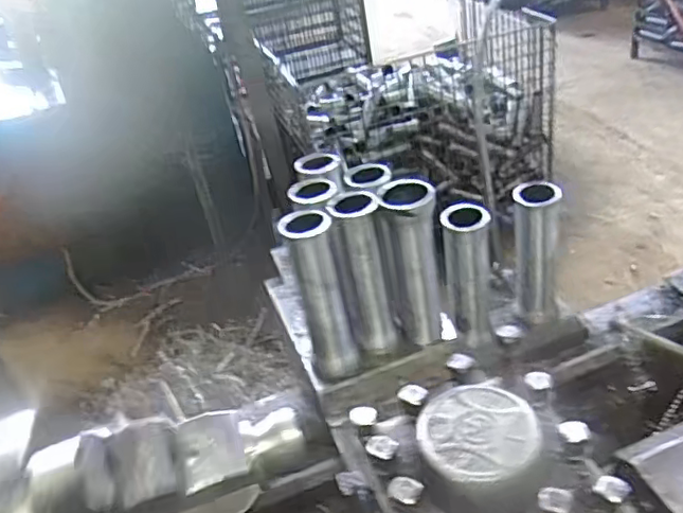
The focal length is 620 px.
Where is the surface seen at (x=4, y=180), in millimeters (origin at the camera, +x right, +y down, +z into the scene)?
(-1237, -279, 2367)

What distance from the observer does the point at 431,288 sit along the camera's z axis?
0.709 m

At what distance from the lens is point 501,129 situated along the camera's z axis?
222.3 cm

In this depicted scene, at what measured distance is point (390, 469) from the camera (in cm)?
43.6

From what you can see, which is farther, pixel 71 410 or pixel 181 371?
pixel 71 410

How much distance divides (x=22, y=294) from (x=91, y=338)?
1.075ft

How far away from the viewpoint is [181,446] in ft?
1.682

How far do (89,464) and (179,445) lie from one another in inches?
2.81

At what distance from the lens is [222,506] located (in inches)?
20.28

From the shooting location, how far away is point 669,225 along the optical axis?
7.513 feet

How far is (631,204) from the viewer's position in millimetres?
2404

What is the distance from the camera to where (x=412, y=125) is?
6.906ft

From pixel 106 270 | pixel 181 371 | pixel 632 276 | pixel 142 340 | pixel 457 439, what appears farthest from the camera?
pixel 106 270

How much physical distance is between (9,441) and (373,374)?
36.0 centimetres

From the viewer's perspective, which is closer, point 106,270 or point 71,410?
point 71,410

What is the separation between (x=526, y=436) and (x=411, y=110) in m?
1.830

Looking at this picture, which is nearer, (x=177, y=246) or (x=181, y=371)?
(x=181, y=371)

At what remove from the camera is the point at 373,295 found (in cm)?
69.9

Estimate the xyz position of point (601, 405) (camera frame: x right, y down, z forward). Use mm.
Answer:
(348, 199, 813)

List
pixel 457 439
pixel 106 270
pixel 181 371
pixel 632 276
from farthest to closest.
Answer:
1. pixel 106 270
2. pixel 632 276
3. pixel 181 371
4. pixel 457 439

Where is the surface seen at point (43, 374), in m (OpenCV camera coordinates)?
(-1.013, 0.403, 2.186)

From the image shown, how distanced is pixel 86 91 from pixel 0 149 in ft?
1.214

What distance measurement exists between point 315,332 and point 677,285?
0.510m
